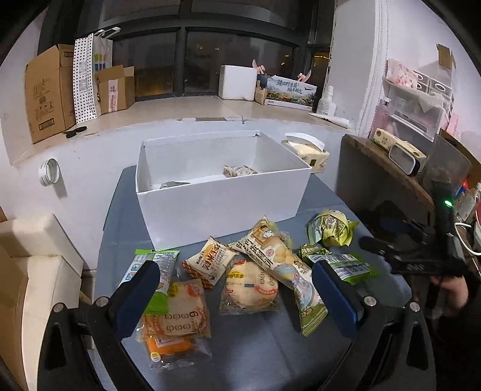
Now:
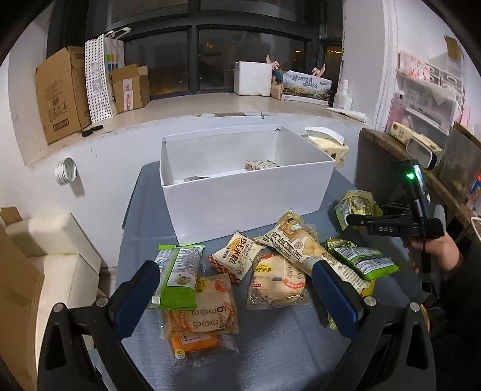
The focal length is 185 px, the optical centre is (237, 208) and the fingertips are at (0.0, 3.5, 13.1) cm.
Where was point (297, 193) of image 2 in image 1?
[272, 200]
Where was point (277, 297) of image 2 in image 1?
[248, 303]
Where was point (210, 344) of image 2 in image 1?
[184, 347]
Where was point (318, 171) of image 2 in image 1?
[294, 178]
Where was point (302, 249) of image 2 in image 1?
[274, 257]
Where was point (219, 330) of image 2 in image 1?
[192, 335]
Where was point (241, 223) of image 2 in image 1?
[217, 229]
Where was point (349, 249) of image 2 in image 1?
[323, 257]
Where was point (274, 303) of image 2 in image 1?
[246, 309]
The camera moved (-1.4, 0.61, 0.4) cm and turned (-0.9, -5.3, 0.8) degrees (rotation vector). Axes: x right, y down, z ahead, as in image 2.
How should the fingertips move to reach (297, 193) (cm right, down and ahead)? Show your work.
Match in image 1: (272, 200)
Lens distortion: small
Without the rotation = (272, 200) rotated by (0.9, 5.3, -0.8) degrees = (290, 196)
Shift in x = 290 - 297 = -7 px, too small to triangulate
Estimated depth ~ 30.1 cm
Right of the camera ~ 10.2 cm
Down from the camera ~ -2.5 cm
From the fingertips = (right, down, depth) - fingertips = (10.2, -2.5, 30.1) - (0.0, 3.5, 13.1) = (10.2, -6.0, 17.0) cm
Would the fingertips close on that exact spot? no
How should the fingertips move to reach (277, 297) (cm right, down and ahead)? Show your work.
Match in image 1: (248, 303)
Lens distortion: too large to triangulate
Estimated depth ~ 21.1 cm
Right of the camera ~ 5.0 cm
Down from the camera ~ 11.3 cm
From the fingertips = (right, down, depth) - fingertips = (5.0, 11.3, 21.1) - (0.0, 3.5, 13.1) = (5.0, 7.8, 8.0) cm
Would the fingertips close on that exact spot? no
